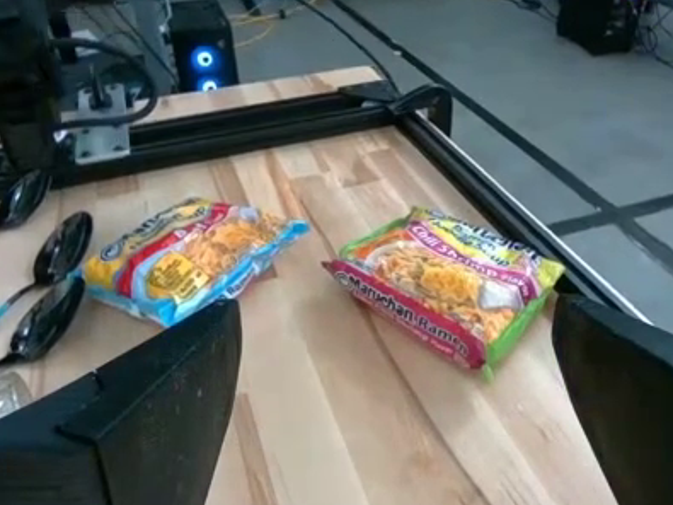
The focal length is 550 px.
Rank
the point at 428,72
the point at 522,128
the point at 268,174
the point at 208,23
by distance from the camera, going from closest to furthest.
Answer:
the point at 268,174 < the point at 208,23 < the point at 522,128 < the point at 428,72

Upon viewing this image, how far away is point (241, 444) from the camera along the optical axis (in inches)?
12.42

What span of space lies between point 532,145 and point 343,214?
6.693 feet

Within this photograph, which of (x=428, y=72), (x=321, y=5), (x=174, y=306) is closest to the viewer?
(x=174, y=306)

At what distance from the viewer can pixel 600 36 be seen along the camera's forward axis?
121.30 inches

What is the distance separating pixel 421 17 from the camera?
3812 mm

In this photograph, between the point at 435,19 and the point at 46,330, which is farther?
the point at 435,19

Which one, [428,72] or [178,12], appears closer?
[178,12]

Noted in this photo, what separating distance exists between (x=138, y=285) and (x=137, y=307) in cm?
1.6

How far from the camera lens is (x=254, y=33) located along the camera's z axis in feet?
11.782

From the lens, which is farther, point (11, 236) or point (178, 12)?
point (178, 12)

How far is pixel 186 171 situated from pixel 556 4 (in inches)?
161.79

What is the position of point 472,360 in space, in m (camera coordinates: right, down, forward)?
(0.081, 0.063, 0.326)

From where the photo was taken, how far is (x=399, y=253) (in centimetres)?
37.3

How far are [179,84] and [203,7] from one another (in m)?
0.377

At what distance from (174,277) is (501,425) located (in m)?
0.223

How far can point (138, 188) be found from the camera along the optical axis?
53.5cm

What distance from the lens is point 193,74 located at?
7.095 ft

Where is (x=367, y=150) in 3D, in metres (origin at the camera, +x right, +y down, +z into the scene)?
(0.033, -0.106, 0.576)

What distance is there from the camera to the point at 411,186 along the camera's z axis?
0.515 m

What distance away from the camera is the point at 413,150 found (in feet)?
1.876

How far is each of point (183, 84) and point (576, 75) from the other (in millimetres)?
2038

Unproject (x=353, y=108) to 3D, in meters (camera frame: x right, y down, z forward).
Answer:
(0.020, -0.163, 0.622)
